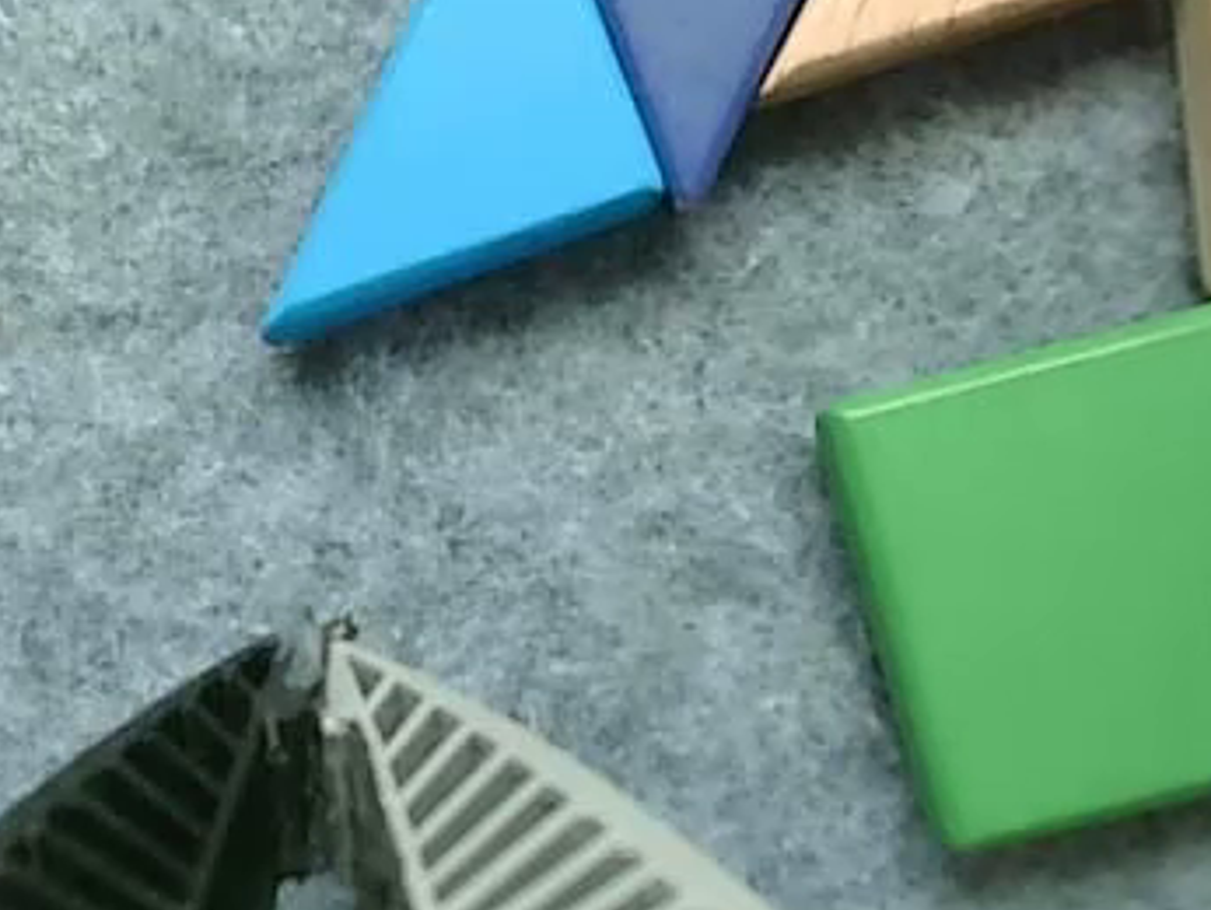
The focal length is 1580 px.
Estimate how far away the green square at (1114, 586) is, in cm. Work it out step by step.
Real size ≈ 3.4 cm
Edges: (1050, 348), (1173, 801)
Size in the image = √((1173 − 1050)² + (801 − 348)²) = 469 px
Distance = focal length × real size / size in the image = 1580 × 3.4 / 469 = 11.5 cm
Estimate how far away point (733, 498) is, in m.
0.131
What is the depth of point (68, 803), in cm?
10.4
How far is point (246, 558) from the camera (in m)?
0.135
